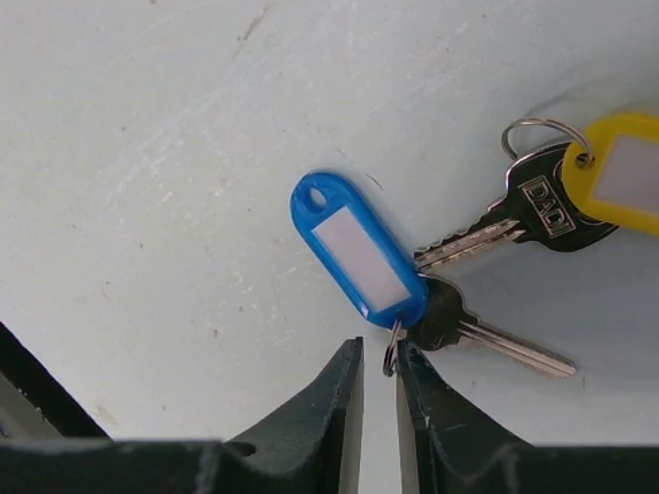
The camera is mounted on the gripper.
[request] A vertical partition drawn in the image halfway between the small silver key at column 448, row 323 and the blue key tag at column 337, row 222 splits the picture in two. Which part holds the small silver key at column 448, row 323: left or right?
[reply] Right.
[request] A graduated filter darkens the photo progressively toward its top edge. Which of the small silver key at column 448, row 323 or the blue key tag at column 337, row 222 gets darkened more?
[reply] The blue key tag.
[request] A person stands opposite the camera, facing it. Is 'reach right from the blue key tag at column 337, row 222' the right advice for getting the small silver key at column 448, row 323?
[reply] No.
